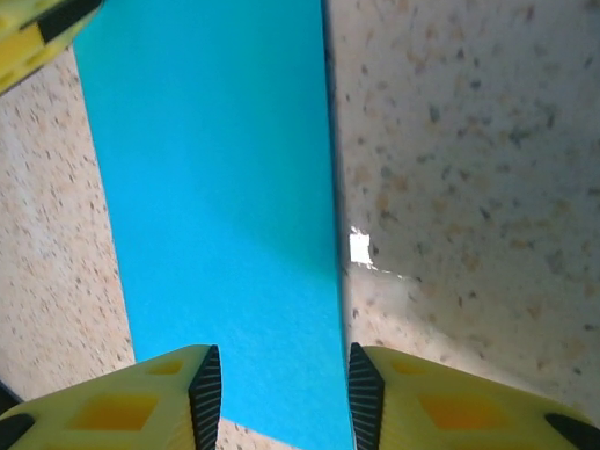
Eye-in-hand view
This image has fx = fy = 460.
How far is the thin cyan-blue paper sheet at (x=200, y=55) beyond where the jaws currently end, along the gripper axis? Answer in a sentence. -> The forward offset of the thin cyan-blue paper sheet at (x=200, y=55) from the gripper's fingertips along the tool axis is 5.3 centimeters.
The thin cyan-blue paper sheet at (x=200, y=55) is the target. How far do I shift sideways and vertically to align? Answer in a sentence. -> Along its own axes, the gripper should go toward the thin cyan-blue paper sheet at (x=200, y=55) by 2.2 centimeters to the left and 5.4 centimeters up.
